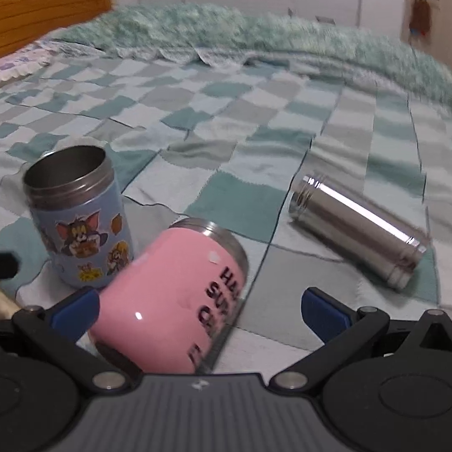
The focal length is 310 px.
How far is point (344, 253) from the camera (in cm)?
29.4
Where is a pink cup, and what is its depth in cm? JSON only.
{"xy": [164, 307], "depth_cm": 17.9}
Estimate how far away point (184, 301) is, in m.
0.19
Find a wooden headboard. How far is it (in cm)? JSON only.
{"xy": [28, 8], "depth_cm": 125.5}
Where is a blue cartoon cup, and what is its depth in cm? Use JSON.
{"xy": [72, 192], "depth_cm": 21.4}
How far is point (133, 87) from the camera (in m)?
0.75
